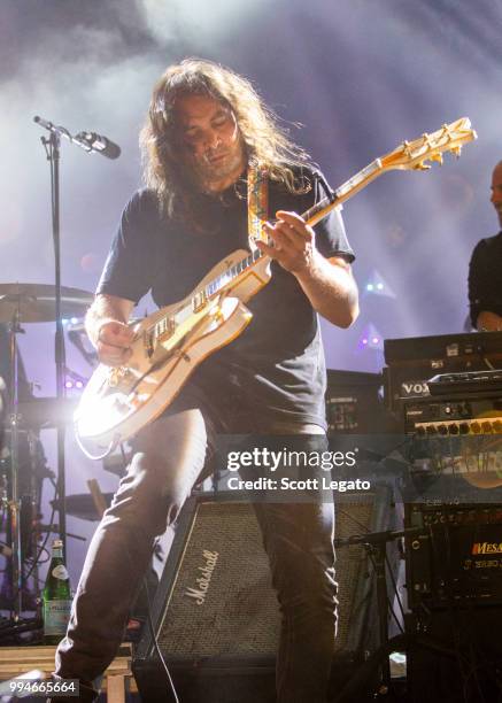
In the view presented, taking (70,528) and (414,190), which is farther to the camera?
(414,190)

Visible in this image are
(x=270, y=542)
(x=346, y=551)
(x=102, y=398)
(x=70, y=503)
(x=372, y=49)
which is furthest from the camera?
(x=372, y=49)

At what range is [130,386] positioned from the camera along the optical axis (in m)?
2.13

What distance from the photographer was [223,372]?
2.01 meters

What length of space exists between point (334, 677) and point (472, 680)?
1.34 feet

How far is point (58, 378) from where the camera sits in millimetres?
3682

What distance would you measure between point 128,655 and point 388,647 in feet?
2.93

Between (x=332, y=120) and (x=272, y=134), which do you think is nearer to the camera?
(x=272, y=134)

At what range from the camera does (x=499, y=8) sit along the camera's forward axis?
5684 millimetres

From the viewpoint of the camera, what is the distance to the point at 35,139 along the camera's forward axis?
5539 millimetres

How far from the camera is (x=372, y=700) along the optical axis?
2355 millimetres

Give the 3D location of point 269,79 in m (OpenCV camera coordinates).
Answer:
(0.14, -2.04, 5.96)

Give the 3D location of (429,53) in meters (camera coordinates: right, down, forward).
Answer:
(1.37, -2.29, 6.10)

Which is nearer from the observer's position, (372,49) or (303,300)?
(303,300)

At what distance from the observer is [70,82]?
17.8ft

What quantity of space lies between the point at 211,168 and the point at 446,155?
16.1 ft

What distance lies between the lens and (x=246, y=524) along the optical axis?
9.68ft

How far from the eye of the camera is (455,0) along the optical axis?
5.73m

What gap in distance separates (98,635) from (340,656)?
107 centimetres

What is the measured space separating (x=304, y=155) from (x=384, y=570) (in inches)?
50.9

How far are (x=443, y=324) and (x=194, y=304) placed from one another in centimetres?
554

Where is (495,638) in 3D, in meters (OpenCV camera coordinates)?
(0.75, 0.87, 2.42)

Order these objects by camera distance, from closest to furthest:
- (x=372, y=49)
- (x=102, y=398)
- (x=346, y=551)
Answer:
(x=102, y=398), (x=346, y=551), (x=372, y=49)
